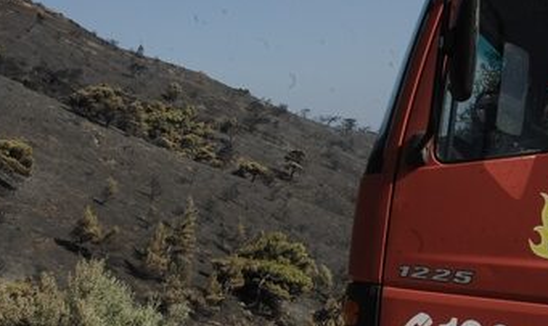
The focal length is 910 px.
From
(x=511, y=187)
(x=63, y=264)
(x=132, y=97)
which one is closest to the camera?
(x=511, y=187)

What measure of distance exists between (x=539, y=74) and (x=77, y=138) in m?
36.6

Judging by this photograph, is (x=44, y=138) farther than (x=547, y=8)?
Yes

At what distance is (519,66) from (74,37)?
66430mm

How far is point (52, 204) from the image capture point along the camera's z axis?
30021 millimetres

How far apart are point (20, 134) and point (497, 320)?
113 feet

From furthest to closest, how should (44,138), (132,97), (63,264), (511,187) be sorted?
(132,97), (44,138), (63,264), (511,187)

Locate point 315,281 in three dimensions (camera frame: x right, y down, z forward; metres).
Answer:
(1.42, 4.06, 31.47)

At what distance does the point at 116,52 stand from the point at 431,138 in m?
68.3

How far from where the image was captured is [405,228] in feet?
11.4

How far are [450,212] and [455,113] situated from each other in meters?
0.39

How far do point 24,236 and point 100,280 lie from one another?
40.5ft

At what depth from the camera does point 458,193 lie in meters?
3.38

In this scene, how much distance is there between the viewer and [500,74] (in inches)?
139

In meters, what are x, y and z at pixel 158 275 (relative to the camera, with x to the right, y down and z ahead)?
(-3.52, 3.42, 27.75)

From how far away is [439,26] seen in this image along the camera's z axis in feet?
11.6

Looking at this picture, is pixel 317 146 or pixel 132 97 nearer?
pixel 132 97

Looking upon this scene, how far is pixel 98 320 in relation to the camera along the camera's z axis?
43.9ft

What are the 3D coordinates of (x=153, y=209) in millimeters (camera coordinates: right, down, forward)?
(-4511, 1741, 34003)

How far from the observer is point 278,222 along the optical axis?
39837 millimetres

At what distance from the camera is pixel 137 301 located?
24943 mm

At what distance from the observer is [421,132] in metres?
3.50
